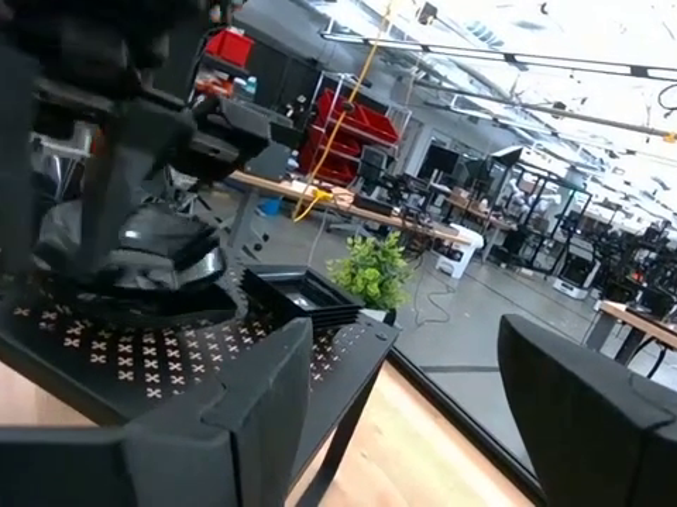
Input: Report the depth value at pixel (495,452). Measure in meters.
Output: 0.53 m
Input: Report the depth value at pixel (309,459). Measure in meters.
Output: 0.20 m
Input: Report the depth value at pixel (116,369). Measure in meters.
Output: 0.21 m
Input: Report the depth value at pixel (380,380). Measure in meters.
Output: 0.62 m
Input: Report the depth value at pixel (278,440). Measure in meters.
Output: 0.08 m
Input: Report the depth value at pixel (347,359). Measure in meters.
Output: 0.29 m
